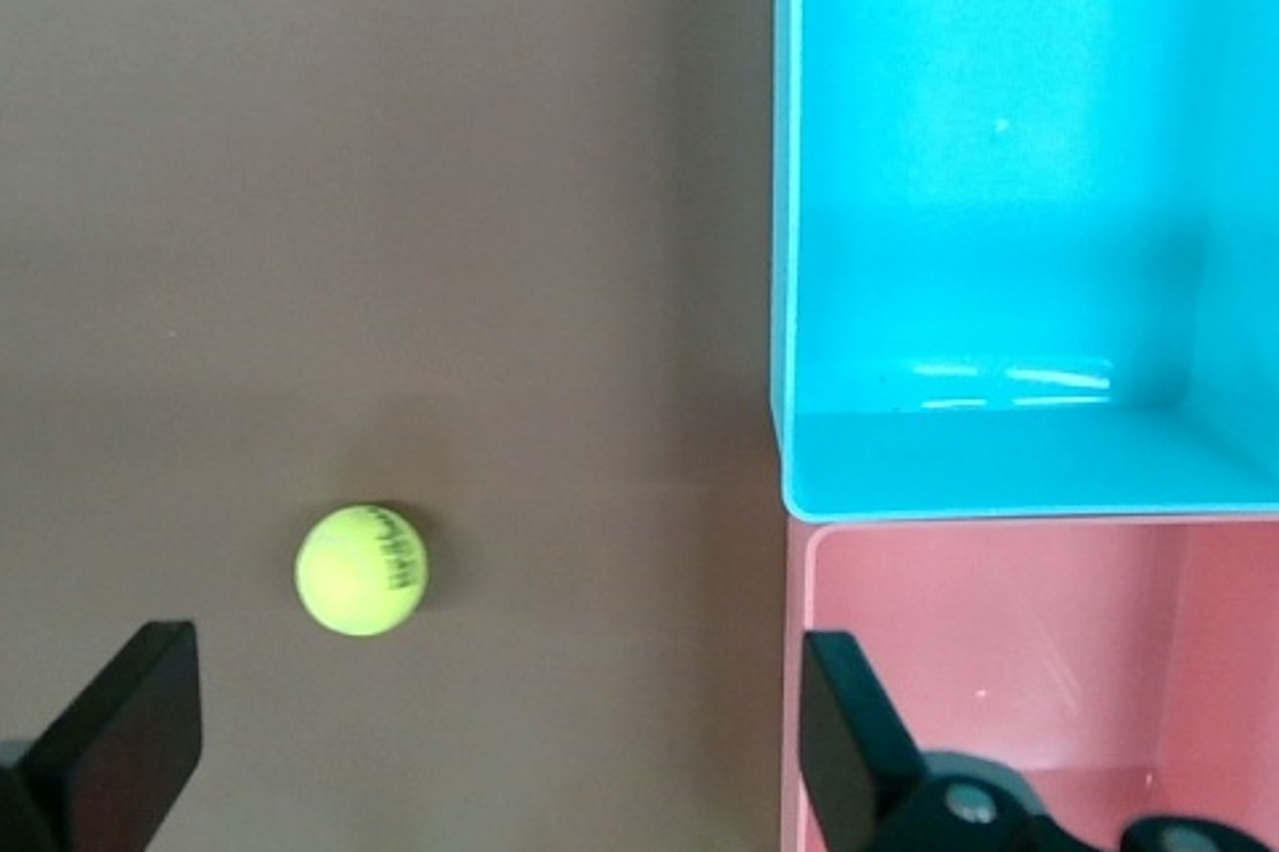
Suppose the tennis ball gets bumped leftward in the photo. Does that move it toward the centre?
No.
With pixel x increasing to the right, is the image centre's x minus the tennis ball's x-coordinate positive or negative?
Positive.
